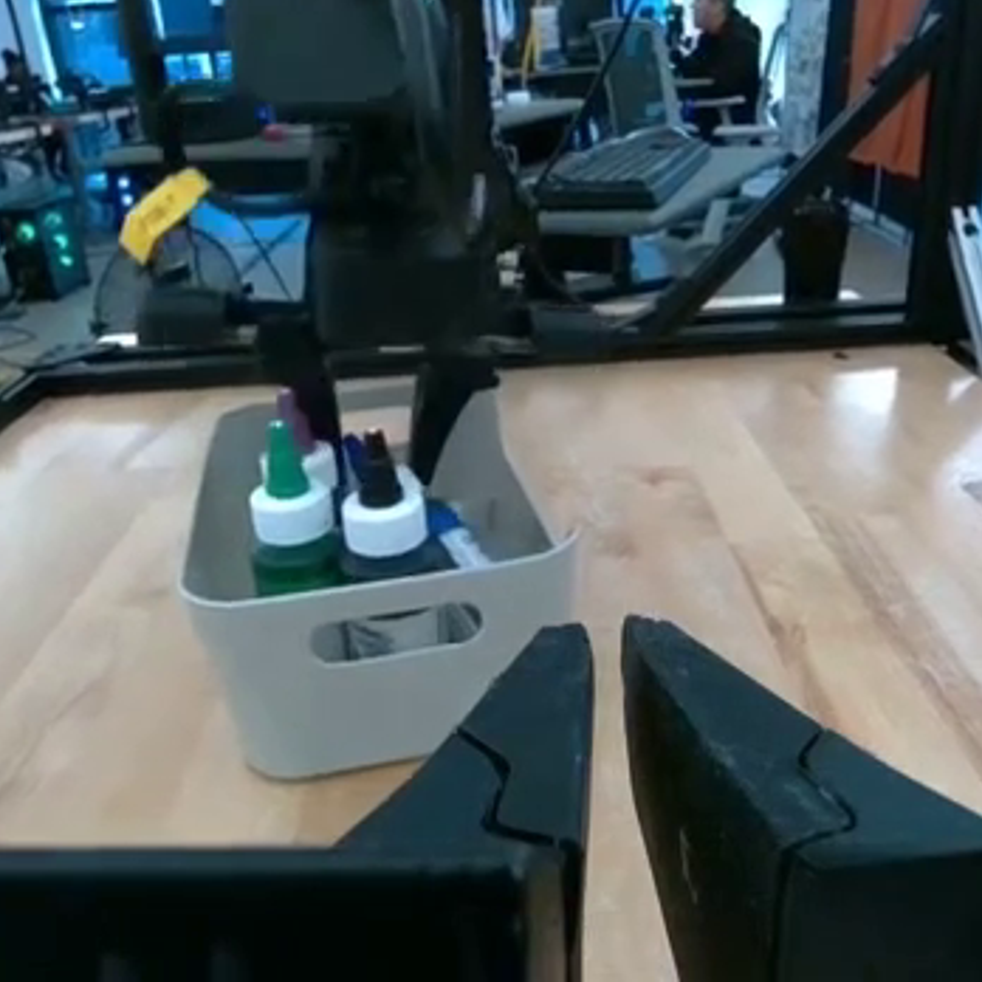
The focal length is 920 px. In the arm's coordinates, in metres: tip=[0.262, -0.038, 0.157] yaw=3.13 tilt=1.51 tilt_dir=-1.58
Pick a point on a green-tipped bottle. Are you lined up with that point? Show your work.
Green-tipped bottle: at (286, 506)
Going straight down, the gripper lands: below the picture
Error right in the picture ≈ -0.087 m
Error up in the picture ≈ 0.179 m
Picture right, in the arm's axes = (cos(yaw), sin(yaw)) = (cos(3.13), sin(3.13)) = (-1.000, 0.012)
Picture up, in the arm's axes = (-sin(yaw), cos(yaw)) = (-0.012, -1.000)
Move = error right × picture right + error up × picture up = -0.087 × (-1.000, 0.012) + 0.179 × (-0.012, -1.000) = (0.085, -0.180) m
Goal = tip + move = (0.262, -0.038) + (0.085, -0.180) = (0.347, -0.218) m
Length of the move = √(0.085² + (-0.180)²) = 0.199 m
Lined up (within 0.02 m)? 0.199 ≥ 0.02, so no
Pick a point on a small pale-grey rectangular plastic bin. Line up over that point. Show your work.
Small pale-grey rectangular plastic bin: at (340, 653)
Going straight down, the gripper lands: below the picture
Error right in the picture ≈ -0.073 m
Error up in the picture ≈ 0.165 m
Picture right, in the arm's axes = (cos(yaw), sin(yaw)) = (cos(3.13), sin(3.13)) = (-1.000, 0.012)
Picture up, in the arm's axes = (-sin(yaw), cos(yaw)) = (-0.012, -1.000)
Move = error right × picture right + error up × picture up = -0.073 × (-1.000, 0.012) + 0.165 × (-0.012, -1.000) = (0.071, -0.166) m
Goal = tip + move = (0.262, -0.038) + (0.071, -0.166) = (0.333, -0.204) m
Length of the move = √(0.071² + (-0.166)²) = 0.181 m
Lined up before moving (within 0.02 m)? 0.181 ≥ 0.02, so no
